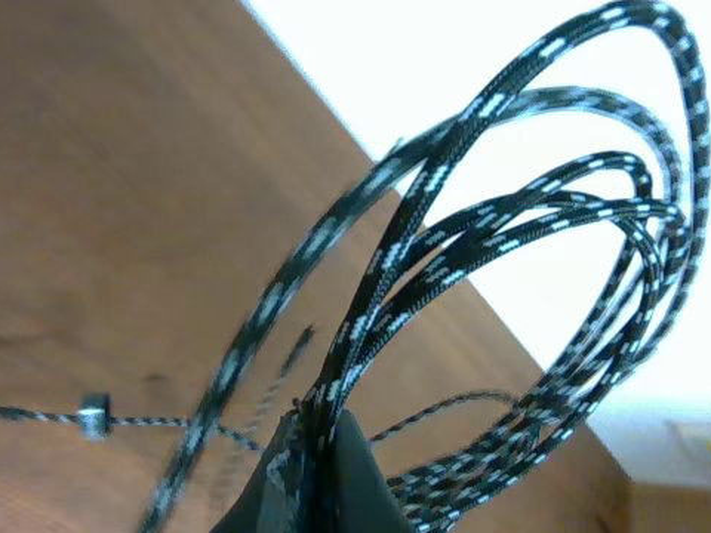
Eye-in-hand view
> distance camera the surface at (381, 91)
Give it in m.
Around 0.550m
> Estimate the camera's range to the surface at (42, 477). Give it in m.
Around 0.290m
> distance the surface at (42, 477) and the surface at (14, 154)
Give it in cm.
Around 21.6cm
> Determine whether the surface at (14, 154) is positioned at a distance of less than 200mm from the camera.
No
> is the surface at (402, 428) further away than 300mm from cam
Yes
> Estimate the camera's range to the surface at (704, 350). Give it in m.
Around 0.676m
